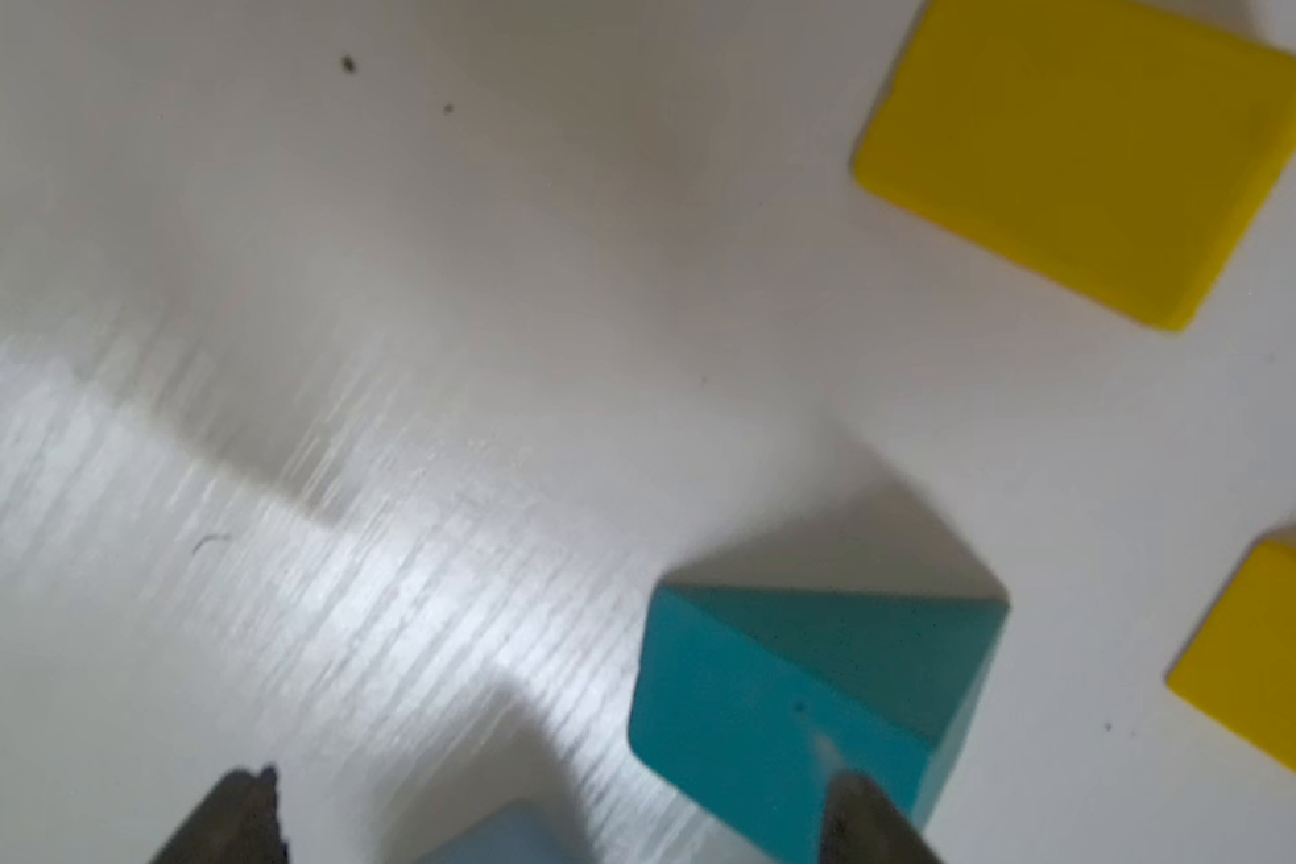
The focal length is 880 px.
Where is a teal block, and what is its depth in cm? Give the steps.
Position in the image: (794, 687)
Edges: (629, 727), (961, 743)
Size in pixels = sqrt((961 - 629)^2 + (743 - 727)^2) = 332 px
True size: about 4.5 cm
Distance from the camera = focal length * true size / size in pixels = 880 * 4.5 / 332 = 11.9 cm
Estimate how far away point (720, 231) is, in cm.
11.3
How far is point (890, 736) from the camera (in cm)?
11.0
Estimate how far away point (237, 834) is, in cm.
8.4
